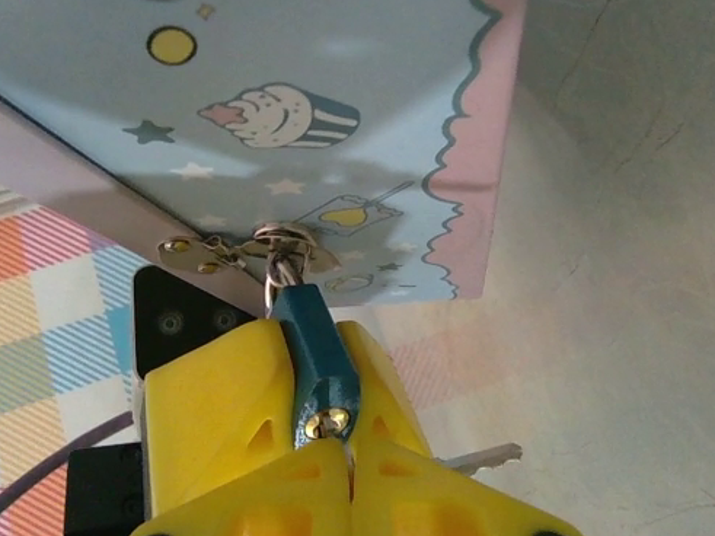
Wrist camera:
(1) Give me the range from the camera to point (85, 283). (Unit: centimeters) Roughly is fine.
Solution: 77cm.
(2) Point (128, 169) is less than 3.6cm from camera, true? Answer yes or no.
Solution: No.
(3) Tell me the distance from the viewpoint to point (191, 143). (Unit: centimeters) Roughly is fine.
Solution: 8cm.
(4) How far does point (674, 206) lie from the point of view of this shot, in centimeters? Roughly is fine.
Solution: 14cm.
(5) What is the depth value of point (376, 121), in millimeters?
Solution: 78mm.
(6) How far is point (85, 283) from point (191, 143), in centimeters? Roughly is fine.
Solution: 78cm.
